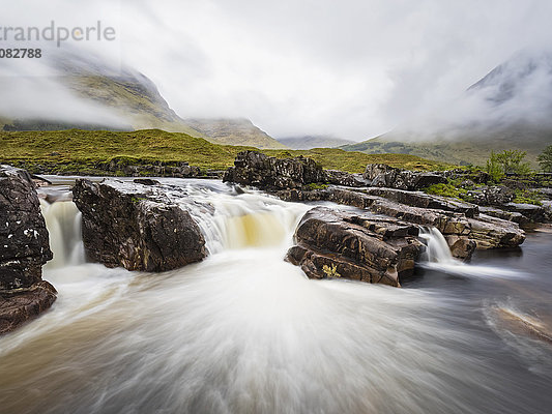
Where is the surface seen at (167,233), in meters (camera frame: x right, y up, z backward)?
(-3.52, -0.86, -7.87)

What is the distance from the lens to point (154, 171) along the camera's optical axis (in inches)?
1704

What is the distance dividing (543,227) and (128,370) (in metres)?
23.3

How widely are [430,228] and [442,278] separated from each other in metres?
2.79

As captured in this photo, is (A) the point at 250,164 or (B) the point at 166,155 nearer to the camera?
(A) the point at 250,164

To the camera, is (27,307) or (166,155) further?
(166,155)

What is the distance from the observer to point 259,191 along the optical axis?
21.2 m

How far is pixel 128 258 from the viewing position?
8.05 m

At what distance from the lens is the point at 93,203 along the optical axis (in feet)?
27.4

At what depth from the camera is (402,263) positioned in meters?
8.13

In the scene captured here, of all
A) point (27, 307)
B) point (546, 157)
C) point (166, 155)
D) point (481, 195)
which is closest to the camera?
point (27, 307)

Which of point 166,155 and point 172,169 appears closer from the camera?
point 172,169

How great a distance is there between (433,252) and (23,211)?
12.7 metres

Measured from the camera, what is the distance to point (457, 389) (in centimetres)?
388

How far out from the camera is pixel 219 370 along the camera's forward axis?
4.24 m

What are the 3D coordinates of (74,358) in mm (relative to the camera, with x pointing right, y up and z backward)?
(-3585, -2695, -4309)

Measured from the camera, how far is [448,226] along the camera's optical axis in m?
10.6

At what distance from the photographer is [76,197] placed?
8.52 metres

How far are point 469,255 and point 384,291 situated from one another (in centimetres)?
550

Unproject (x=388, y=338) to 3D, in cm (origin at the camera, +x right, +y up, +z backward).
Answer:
(241, -282, -519)

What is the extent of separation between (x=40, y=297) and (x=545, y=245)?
1977 cm

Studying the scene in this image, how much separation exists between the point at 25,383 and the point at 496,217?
20480 mm

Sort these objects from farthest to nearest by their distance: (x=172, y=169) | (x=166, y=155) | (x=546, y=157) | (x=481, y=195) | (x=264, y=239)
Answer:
(x=166, y=155) > (x=546, y=157) > (x=172, y=169) > (x=481, y=195) > (x=264, y=239)
